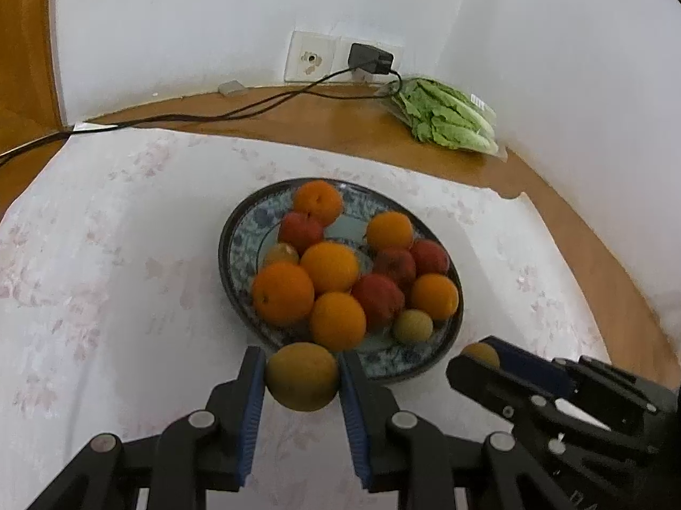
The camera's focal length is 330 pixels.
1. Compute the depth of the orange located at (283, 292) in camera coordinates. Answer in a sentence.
The estimated depth of the orange located at (283, 292) from the camera is 17.1 cm.
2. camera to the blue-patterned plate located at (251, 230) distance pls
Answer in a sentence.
The range from the camera to the blue-patterned plate located at (251, 230) is 22.8 cm.
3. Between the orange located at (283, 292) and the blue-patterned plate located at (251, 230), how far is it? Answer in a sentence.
The vector from the blue-patterned plate located at (251, 230) to the orange located at (283, 292) has a length of 7.4 cm.
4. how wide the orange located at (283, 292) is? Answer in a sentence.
The real-world width of the orange located at (283, 292) is close to 3.3 cm.
